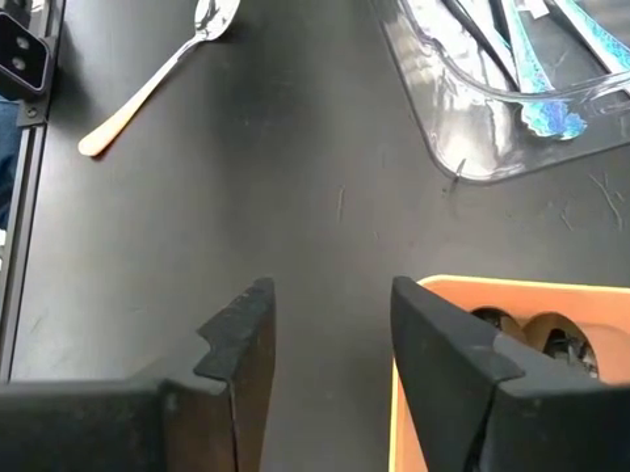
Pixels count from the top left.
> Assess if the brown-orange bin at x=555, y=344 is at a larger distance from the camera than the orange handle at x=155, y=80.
Nope
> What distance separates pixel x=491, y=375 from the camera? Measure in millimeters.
63
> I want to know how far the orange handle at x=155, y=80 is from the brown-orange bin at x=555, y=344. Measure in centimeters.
30.1
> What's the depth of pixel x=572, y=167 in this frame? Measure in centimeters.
24.4
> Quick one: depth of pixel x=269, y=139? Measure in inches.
11.1
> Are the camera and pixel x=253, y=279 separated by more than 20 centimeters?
Yep
